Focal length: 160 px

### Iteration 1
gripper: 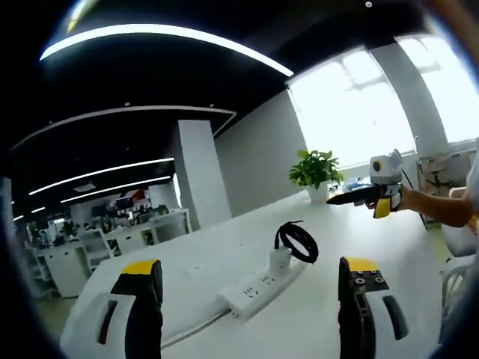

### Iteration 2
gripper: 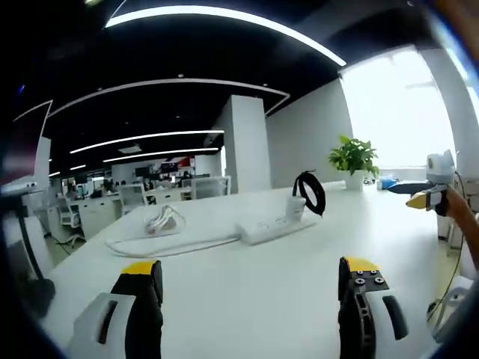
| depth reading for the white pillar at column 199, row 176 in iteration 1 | 9.3 ft |
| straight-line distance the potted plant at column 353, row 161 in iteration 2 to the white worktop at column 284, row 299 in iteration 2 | 3.2 ft |
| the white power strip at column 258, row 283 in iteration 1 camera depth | 0.9 ft |
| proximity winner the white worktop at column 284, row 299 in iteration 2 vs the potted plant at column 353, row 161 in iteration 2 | The white worktop |
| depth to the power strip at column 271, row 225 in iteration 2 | 1.1 ft |
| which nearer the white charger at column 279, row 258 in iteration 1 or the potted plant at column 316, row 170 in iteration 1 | The white charger |
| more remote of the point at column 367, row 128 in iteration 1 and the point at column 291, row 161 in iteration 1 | The point at column 291, row 161 in iteration 1 |
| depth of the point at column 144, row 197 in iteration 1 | 14.1 ft |
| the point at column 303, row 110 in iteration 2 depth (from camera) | 9.0 ft |
